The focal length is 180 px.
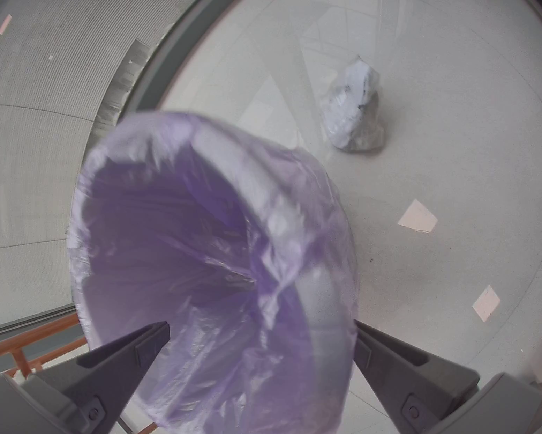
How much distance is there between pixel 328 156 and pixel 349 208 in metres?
0.085

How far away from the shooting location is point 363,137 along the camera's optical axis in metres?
0.218

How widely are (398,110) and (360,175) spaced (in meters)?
0.127

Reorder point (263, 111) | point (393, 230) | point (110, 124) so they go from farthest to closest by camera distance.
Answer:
point (110, 124), point (263, 111), point (393, 230)

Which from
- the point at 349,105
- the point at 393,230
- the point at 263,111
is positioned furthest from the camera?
the point at 263,111

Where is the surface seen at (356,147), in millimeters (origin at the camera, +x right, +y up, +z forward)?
(120, 97, 236)

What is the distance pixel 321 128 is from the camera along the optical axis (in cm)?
27.2

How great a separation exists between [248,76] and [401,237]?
391mm

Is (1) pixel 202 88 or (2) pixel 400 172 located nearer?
(2) pixel 400 172

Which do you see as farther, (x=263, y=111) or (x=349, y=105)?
(x=263, y=111)

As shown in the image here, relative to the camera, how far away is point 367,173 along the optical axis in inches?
9.95

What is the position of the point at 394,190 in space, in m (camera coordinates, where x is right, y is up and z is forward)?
(0.182, 0.042, 0.241)

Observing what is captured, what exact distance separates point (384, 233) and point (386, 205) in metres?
0.041

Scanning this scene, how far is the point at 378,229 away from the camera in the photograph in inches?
9.87

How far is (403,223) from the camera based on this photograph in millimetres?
239

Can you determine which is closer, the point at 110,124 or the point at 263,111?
the point at 263,111

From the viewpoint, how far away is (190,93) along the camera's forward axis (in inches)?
13.97

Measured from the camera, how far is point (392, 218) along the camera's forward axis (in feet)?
0.800

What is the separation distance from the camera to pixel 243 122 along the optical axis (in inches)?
12.34

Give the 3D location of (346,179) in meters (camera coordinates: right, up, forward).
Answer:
(0.113, 0.057, 0.263)

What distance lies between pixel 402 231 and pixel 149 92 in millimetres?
615

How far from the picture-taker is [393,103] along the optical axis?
23.3 centimetres

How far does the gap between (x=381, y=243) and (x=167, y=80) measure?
59.7cm
